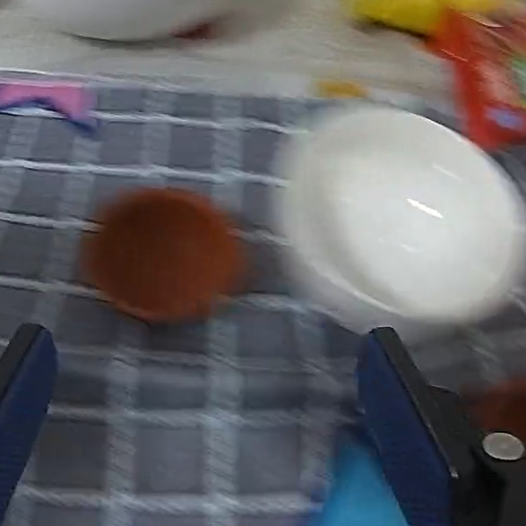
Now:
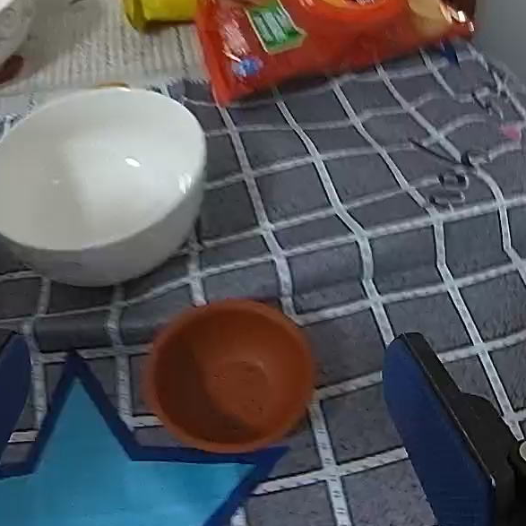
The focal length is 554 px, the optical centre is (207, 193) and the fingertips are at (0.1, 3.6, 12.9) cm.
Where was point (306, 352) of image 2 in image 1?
out of view
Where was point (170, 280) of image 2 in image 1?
[462, 348]
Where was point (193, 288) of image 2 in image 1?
[485, 363]
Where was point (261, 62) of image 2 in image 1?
[523, 118]
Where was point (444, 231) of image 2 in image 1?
out of view
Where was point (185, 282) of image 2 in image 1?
[479, 355]
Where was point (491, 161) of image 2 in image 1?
out of view
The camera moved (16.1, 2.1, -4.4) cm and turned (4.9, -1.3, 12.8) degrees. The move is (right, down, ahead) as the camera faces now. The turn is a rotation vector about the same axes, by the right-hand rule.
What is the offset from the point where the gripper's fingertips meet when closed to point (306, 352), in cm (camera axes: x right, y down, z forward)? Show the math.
In image 1: out of view, so can't triangulate
Estimated depth ≈ 22.4 cm
Right of the camera ≈ 4.2 cm
Down from the camera ≈ 6.7 cm
From the fingertips = (right, down, depth) - fingertips = (4.2, 6.7, 22.4) - (0.1, 3.6, 12.9) = (4.1, 3.1, 9.5) cm
Is that point where the fingertips would close? no
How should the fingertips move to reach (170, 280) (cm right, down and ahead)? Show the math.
In image 1: (462, 348)
Lens distortion: too large to triangulate
Estimated depth ≈ 27.4 cm
Right of the camera = (x - centre x) · depth / focal length = (170 - 207) · 27.4 / 554 = -1.8 cm
Down from the camera = (y - centre y) · depth / focal length = (280 - 193) · 27.4 / 554 = 4.3 cm
From the fingertips = (right, down, depth) - fingertips = (-1.8, 4.3, 27.4) - (0.1, 3.6, 12.9) = (-1.9, 0.7, 14.5) cm
Is that point where the fingertips would close? no
